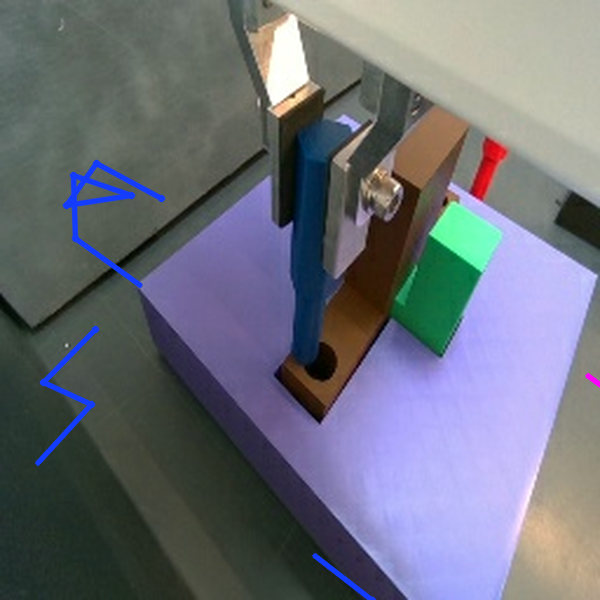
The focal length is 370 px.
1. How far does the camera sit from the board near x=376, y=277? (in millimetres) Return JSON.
{"result_mm": 211}
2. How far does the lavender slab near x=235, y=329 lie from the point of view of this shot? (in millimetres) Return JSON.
{"result_mm": 222}
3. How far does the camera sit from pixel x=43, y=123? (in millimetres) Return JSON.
{"result_mm": 277}
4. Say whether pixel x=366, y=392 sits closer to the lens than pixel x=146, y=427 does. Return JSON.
{"result": true}
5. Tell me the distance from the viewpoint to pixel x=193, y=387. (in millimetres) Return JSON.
{"result_mm": 250}
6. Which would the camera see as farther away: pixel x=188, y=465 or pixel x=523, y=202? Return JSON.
{"result": "pixel x=523, y=202"}
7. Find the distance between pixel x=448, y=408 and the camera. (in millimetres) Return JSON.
{"result_mm": 204}
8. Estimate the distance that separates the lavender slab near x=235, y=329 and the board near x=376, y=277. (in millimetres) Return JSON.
{"result_mm": 86}
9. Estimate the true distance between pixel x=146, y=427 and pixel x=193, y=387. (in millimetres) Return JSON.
{"result_mm": 36}
